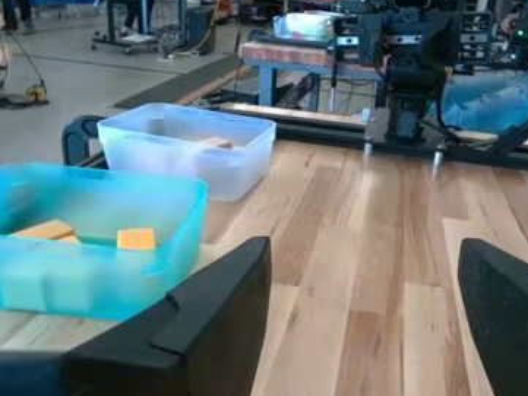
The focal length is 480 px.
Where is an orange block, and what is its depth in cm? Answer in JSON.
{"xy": [133, 234], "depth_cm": 39.8}
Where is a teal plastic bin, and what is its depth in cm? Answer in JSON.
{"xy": [0, 271], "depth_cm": 32.4}
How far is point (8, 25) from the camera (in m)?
4.32
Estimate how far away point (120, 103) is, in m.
3.80
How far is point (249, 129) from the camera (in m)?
0.62
